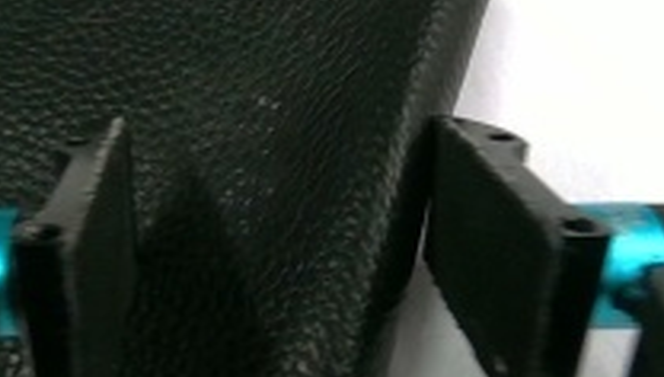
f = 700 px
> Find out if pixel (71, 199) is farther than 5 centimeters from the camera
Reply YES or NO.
YES
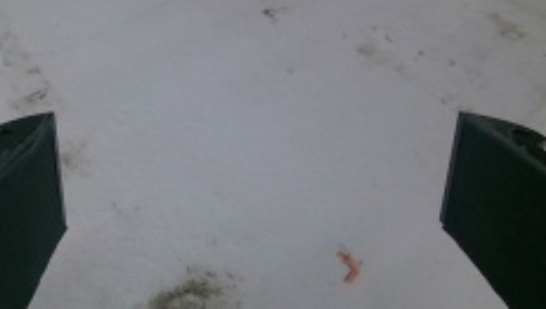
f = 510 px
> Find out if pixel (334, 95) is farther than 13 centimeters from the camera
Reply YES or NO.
YES
